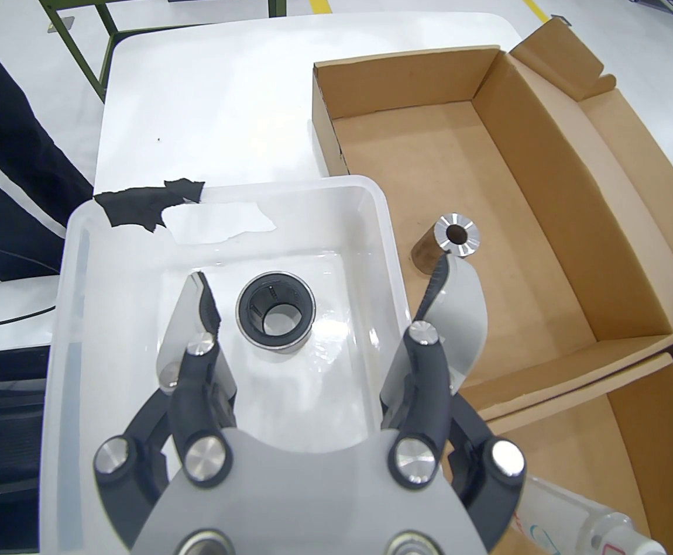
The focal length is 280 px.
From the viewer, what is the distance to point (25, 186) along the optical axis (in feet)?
1.717

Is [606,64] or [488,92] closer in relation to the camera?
[488,92]

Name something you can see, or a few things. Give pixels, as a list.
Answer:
- clear plastic bin (227, 196)

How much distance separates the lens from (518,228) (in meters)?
0.287

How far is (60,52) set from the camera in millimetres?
1097

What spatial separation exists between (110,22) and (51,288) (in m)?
1.139

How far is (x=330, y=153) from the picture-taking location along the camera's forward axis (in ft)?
0.851

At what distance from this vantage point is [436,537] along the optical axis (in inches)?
1.94

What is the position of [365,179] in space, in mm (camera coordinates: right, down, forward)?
(17, -63, 179)

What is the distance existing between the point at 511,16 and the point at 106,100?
2142mm

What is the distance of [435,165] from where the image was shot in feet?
0.991

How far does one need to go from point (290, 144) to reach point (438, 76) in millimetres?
177

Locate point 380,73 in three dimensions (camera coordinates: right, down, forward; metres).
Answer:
(0.043, -0.206, 0.271)

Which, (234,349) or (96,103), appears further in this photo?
(96,103)

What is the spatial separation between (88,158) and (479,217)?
1.309 m

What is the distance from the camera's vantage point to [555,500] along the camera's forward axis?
0.532 ft

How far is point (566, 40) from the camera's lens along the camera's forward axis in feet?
0.918

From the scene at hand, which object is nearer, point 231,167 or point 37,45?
point 231,167
